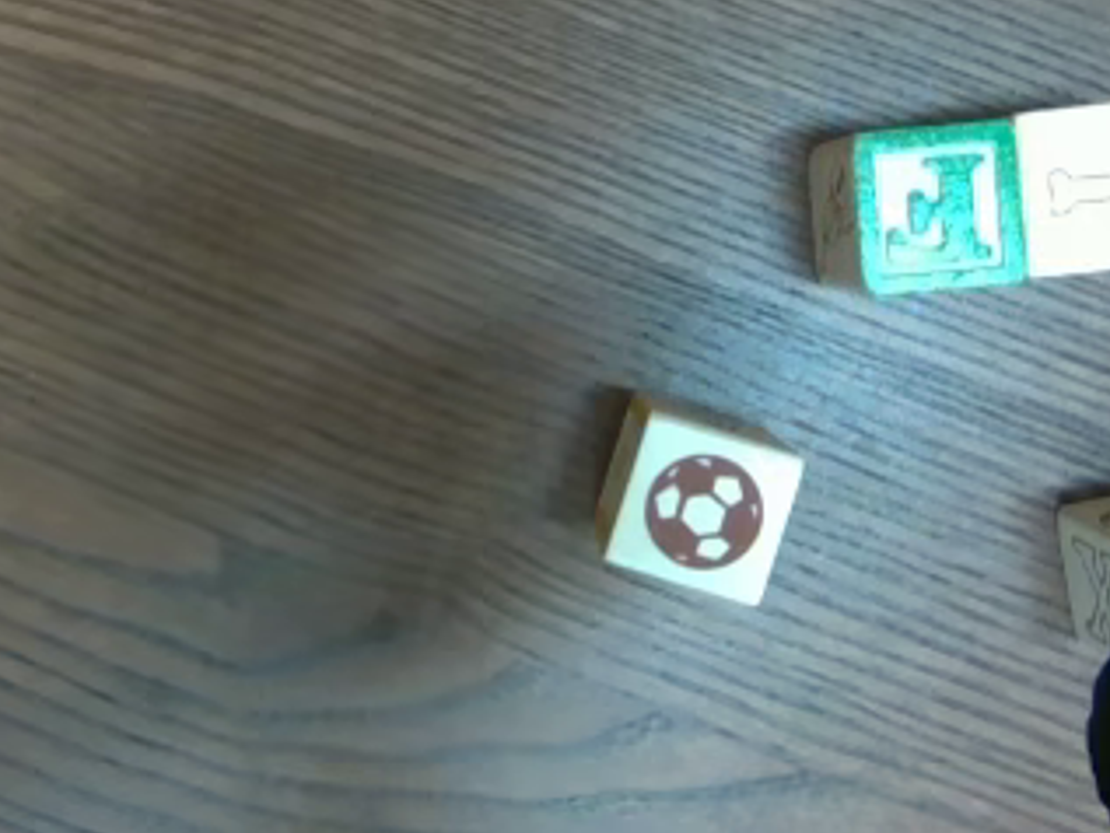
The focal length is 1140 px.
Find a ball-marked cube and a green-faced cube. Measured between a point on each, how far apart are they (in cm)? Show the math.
Ball-marked cube: pixel (698, 498), depth ~ 21.1 cm
Green-faced cube: pixel (915, 187), depth ~ 20.9 cm
Offset in the image plane ~ 7.0 cm
Depth offset = 21.1 - 20.9 = 0.2 cm
Total distance = sqrt(offset in the image plane**2 + depth offset**2) = sqrt(7.0**2 + 0.2**2) = 7.0 cm
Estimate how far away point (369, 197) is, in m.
0.241
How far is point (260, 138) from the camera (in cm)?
24.1
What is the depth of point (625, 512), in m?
0.212
